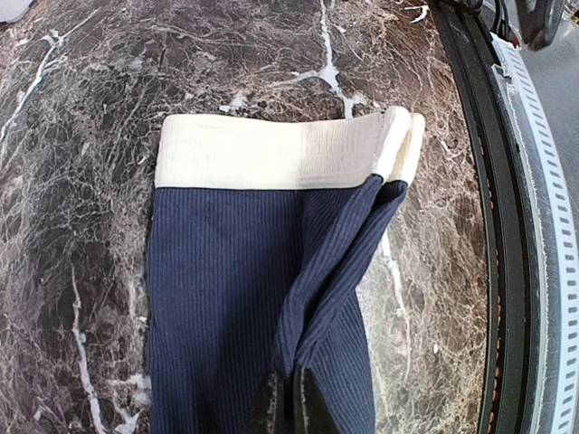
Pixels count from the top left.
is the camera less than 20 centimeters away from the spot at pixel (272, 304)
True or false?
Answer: True
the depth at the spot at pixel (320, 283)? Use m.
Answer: Roughly 0.107 meters.
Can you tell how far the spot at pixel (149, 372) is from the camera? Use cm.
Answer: Around 12.5 centimeters.
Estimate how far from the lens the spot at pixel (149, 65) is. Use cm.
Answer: I'd estimate 17.9 centimeters.
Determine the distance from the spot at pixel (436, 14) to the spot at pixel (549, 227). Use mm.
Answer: About 237 millimeters.
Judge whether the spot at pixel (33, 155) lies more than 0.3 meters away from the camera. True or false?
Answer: False
